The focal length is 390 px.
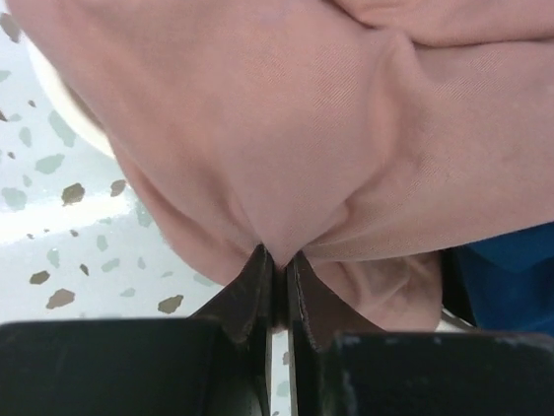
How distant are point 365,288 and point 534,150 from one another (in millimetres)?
87

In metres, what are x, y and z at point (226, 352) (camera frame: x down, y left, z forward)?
(0.016, 0.006, 0.042)

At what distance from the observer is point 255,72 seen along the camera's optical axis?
127 mm

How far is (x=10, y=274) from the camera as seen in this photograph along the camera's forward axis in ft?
0.89

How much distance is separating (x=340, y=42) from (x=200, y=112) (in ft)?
0.17

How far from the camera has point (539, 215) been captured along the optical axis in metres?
0.12

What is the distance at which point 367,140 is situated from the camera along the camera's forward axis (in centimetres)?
12.5

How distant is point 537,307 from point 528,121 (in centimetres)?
8.0

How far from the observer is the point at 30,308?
273mm

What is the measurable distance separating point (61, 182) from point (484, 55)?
0.26m

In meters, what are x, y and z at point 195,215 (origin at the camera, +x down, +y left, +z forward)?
(0.003, 0.031, 0.149)

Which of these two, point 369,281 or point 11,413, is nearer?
point 11,413

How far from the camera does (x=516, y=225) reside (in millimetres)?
123

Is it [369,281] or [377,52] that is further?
[369,281]

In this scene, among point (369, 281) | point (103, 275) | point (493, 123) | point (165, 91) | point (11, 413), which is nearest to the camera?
point (11, 413)

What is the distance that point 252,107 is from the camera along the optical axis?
128 mm

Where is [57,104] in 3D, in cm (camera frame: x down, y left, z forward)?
(-4.9, 10.3, 18.2)

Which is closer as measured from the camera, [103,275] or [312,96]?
[312,96]

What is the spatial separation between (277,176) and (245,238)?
2.9 centimetres

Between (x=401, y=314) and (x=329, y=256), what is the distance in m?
0.07

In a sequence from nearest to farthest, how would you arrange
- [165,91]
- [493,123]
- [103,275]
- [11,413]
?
[11,413]
[493,123]
[165,91]
[103,275]

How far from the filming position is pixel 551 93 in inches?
4.63

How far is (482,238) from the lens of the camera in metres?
0.13
